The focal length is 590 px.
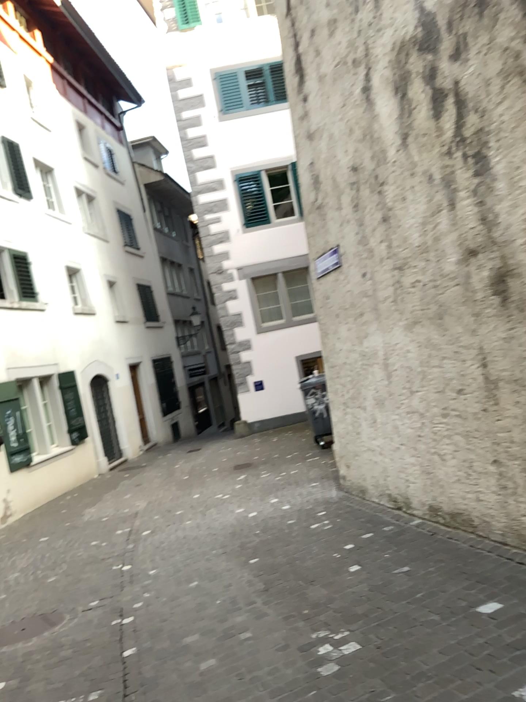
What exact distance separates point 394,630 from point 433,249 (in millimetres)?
2414

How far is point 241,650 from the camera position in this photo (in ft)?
11.1

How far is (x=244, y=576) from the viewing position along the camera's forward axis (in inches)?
186

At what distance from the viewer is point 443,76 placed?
363 cm

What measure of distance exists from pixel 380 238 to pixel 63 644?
392 centimetres

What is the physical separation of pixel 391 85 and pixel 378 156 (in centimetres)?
55

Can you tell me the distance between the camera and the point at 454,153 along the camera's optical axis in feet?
11.9

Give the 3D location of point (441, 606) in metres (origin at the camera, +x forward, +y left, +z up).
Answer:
(3.20, -0.98, -1.43)

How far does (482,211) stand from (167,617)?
3.48 meters

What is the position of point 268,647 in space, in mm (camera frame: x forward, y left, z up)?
(3314, -38, -1710)

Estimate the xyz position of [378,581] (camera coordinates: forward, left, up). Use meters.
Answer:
(3.82, -0.76, -1.55)

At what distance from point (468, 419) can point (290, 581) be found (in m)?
1.73

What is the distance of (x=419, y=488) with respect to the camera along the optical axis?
487 centimetres

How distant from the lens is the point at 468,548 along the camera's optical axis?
3.96 m

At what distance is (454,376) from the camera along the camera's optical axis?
13.3ft

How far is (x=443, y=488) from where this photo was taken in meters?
4.47

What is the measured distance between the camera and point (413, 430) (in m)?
4.84
